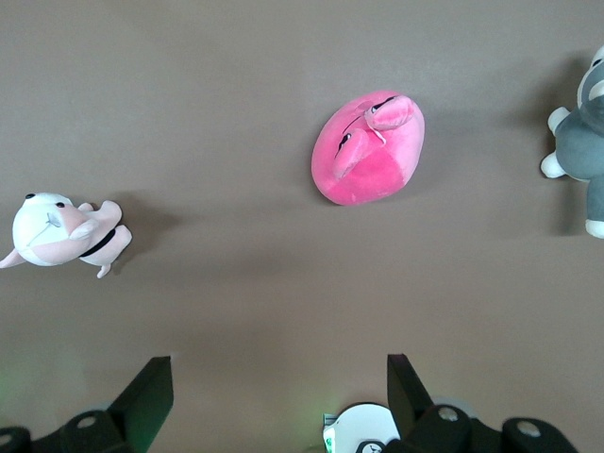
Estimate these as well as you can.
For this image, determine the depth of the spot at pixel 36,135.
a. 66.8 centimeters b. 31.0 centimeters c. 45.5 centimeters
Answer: a
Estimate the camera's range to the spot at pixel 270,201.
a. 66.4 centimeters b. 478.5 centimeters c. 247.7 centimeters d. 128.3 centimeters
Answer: a
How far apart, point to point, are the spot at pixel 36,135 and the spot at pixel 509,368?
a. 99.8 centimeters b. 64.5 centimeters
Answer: a
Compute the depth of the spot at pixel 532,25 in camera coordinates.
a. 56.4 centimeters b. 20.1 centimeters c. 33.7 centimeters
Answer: a
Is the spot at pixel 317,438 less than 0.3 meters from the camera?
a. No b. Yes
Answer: a
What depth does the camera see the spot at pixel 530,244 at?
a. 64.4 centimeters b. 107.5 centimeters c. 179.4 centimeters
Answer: a
